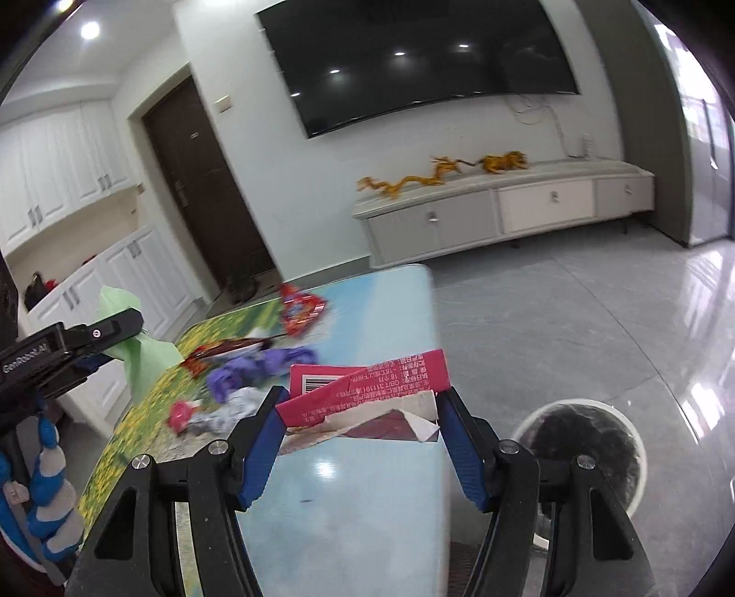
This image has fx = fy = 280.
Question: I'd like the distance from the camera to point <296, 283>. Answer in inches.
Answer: About 67.9 in.

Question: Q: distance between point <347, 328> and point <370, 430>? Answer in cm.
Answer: About 28.3 cm.

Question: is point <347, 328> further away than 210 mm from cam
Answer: Yes.

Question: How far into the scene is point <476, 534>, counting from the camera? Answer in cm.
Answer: About 43.4 cm.

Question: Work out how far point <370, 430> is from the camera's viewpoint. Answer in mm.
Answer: About 94 mm.

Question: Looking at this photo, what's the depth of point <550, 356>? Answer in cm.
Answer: About 73.4 cm.

